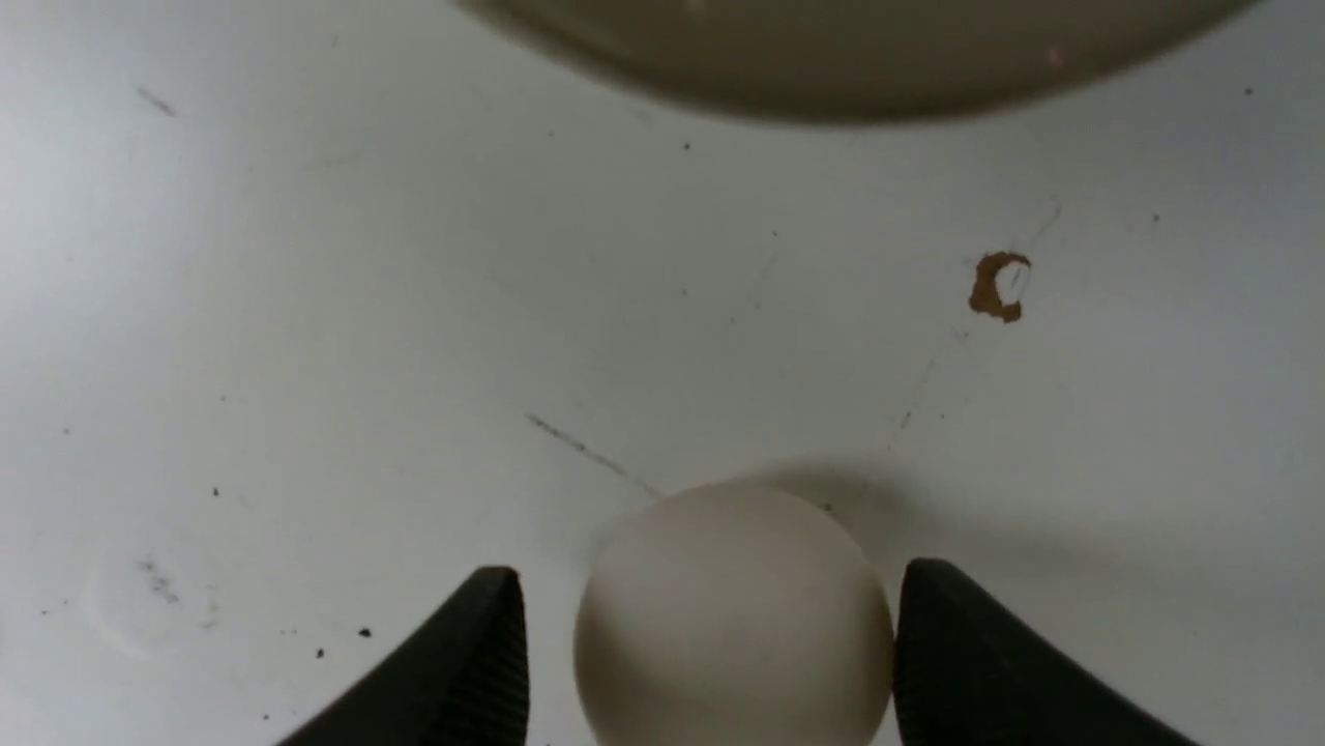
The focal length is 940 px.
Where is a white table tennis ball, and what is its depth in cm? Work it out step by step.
Location: (733, 625)
Opposite edges: (579, 614), (888, 614)
Size in pixels = 888 − 579 = 309 px
Actual size ≈ 3.8 cm
Depth = focal length × actual size / size in pixels = 940 × 3.8 / 309 = 11.6 cm
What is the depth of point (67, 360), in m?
0.13
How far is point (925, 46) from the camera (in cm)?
13.1
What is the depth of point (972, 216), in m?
0.14
